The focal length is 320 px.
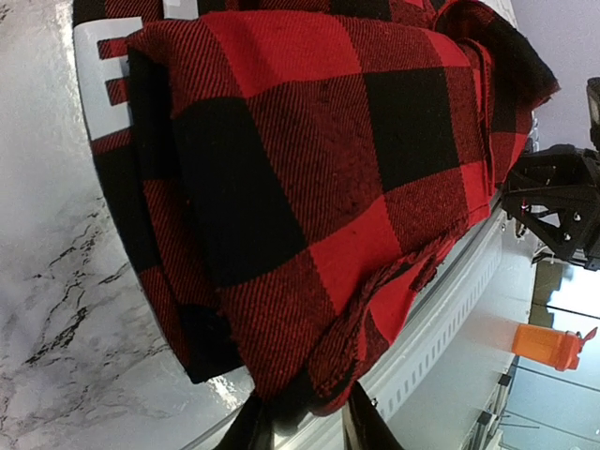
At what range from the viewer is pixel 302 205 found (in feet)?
0.243

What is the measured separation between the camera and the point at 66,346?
0.258 feet

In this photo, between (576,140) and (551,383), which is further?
(551,383)

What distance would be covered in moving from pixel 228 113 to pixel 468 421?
1.930 feet

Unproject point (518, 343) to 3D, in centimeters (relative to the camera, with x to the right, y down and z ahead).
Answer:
(47.4, 24.9, 56.4)

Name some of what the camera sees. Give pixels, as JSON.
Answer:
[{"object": "bunched hem", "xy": [374, 309]}]

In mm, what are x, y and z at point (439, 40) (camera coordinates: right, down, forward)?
(51, -73, 98)

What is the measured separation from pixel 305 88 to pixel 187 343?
0.084 m

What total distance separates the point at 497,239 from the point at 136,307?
1.228ft

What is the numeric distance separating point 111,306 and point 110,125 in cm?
5.7

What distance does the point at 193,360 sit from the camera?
0.094 meters

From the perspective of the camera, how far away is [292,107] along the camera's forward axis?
7.3cm

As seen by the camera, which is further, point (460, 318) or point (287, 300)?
point (460, 318)

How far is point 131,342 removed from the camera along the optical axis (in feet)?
0.308

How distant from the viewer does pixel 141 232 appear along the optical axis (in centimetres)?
8.8

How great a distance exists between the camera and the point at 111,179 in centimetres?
8.1

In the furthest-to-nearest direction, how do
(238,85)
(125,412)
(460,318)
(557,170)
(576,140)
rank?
(576,140) > (460,318) > (557,170) > (125,412) > (238,85)

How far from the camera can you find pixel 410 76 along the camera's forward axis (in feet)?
0.302
